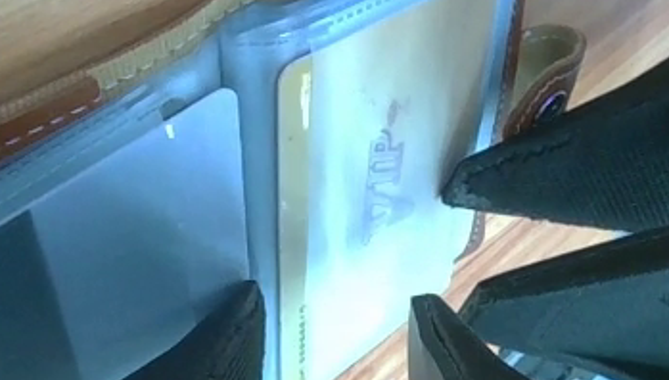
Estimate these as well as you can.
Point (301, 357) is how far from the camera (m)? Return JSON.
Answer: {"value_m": 0.17}
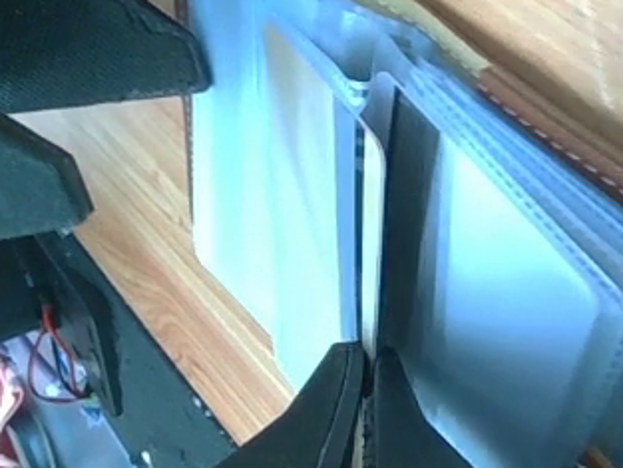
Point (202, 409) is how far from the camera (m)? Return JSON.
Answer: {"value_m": 0.32}
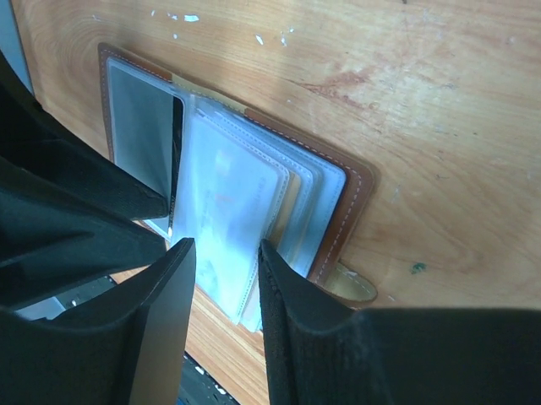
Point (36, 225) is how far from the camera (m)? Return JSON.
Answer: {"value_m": 0.14}
